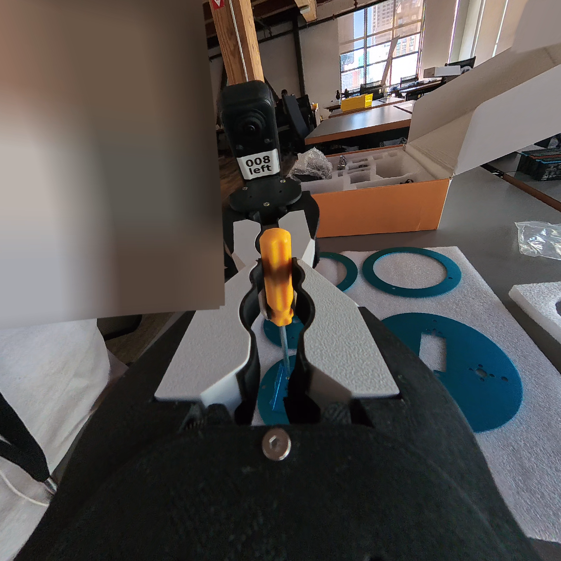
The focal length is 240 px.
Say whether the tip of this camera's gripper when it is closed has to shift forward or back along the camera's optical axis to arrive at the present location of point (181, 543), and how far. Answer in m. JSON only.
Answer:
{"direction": "back", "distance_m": 0.115}

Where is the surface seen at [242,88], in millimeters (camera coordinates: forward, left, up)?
(180, 29, 147)

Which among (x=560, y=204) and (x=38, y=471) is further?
(x=560, y=204)

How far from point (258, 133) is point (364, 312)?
18.3cm

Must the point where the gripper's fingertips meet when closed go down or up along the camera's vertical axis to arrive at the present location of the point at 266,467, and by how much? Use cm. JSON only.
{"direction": "down", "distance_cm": 5.0}

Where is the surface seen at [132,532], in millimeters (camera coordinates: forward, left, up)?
(39, 25, -42)

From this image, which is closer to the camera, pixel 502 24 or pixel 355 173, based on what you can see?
pixel 355 173

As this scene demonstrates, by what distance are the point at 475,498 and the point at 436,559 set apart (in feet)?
0.05

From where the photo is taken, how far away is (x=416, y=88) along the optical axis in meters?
4.02

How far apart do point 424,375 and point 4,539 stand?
316 mm

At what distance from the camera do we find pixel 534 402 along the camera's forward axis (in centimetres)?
17.8

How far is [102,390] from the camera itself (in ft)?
0.91

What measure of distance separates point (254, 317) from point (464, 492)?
0.08 m

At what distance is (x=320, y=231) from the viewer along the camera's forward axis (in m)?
0.45

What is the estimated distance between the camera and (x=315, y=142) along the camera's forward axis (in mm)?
1330

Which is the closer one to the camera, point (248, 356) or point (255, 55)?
point (248, 356)

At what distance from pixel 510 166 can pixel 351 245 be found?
1.664ft

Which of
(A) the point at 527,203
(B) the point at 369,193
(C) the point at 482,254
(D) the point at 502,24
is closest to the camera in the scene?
(C) the point at 482,254

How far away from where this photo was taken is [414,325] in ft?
0.82

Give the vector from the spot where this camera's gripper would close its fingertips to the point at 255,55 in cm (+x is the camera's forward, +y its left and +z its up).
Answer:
(197.3, 22.7, 202.0)

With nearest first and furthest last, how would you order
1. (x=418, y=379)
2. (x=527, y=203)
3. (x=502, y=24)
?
(x=418, y=379) < (x=527, y=203) < (x=502, y=24)

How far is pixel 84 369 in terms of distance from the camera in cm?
27.8

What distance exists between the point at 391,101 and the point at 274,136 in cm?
293.0

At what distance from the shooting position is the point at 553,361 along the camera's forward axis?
0.20 meters

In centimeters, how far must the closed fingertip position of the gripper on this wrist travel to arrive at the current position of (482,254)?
33.5

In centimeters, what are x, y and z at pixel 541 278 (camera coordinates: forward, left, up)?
(27.5, -30.6, 0.2)

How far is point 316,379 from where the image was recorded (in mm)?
69
